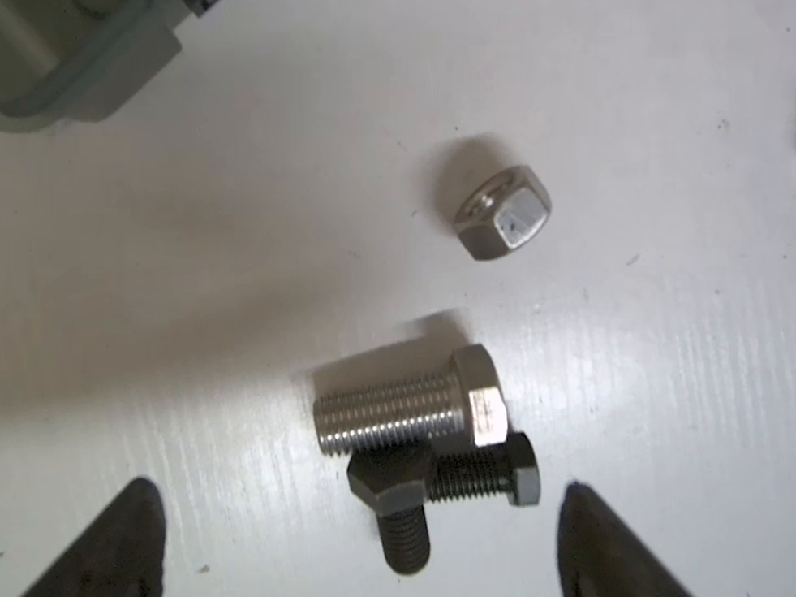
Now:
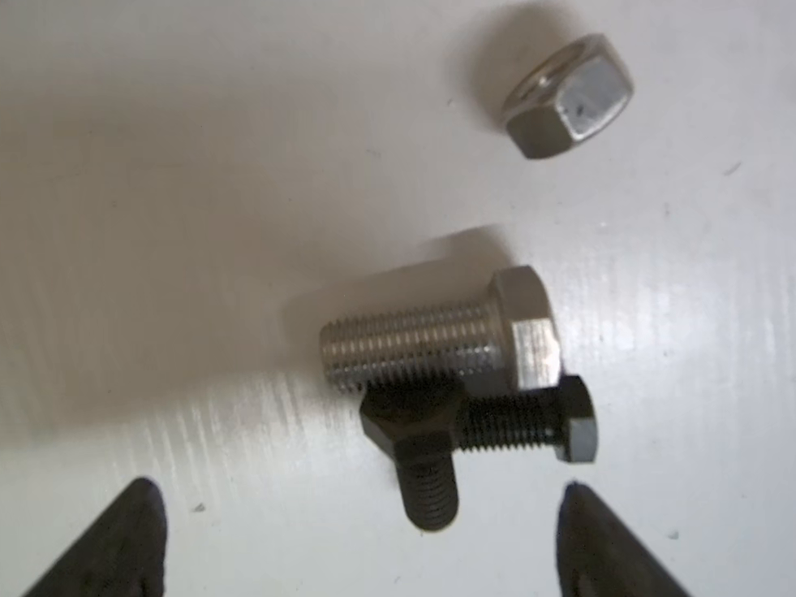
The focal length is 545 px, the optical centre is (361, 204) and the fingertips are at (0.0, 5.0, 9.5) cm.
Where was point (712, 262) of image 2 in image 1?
[623, 334]
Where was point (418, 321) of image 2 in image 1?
[394, 392]
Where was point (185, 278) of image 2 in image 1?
[197, 364]
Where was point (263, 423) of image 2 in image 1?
[261, 489]
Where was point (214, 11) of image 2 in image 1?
[227, 148]
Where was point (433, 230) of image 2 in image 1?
[404, 315]
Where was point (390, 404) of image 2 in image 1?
[373, 463]
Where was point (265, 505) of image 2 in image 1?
[262, 563]
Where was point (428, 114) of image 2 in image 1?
[397, 223]
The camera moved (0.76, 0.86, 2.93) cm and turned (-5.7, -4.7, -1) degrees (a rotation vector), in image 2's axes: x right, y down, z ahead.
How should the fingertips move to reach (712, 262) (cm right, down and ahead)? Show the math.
Same point in image 1: (623, 334)
Lens distortion: small
With the camera's turn undone = (623, 334) rotated by (5.7, 4.7, 1) degrees = (673, 287)
Shift in x = 673 - 712 = -39 px
Pixels from centre = 673 - 361 = 312 px
Depth = (focal length * move right - pixels from centre * move ahead) / shift = (545 * 0.76 - 312 * 2.93) / (-39) = (414.2 - 914.16) / (-39) = -499.96 / (-39) = 12.8 cm
Right of the camera = (x - centre x) * depth / focal length = (712 - 361) * 12.8 / 545 = 8.2 cm
Down from the camera = (y - centre y) * depth / focal length = (262 - 204) * 12.8 / 545 = 1.4 cm
Offset = (right, down, depth) - fingertips = (8.2, 1.4, 12.8) - (0.0, 5.0, 9.5) = (8.2, -3.6, 3.3) cm
If I closed now, would that point be between the fingertips? no
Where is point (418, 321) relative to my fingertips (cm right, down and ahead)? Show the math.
Same point in image 1: (394, 392)
Lens distortion: small
With the camera's turn undone = (394, 392) rotated by (5.7, 4.7, 1) degrees = (435, 335)
Shift in x = 435 - 418 = 17 px
Pixels from centre = 435 - 361 = 74 px
Depth = (focal length * move right - pixels from centre * move ahead) / shift = (545 * 0.76 - 74 * 2.93) / 17 = (414.2 - 216.82) / 17 = 197.38 / 17 = 11.6 cm
Right of the camera ≈ 1.2 cm
Down from the camera ≈ 2.3 cm
Offset = (right, down, depth) - fingertips = (1.2, 2.3, 11.6) - (0.0, 5.0, 9.5) = (1.2, -2.7, 2.1) cm
If I closed now, would that point be between the fingertips? no
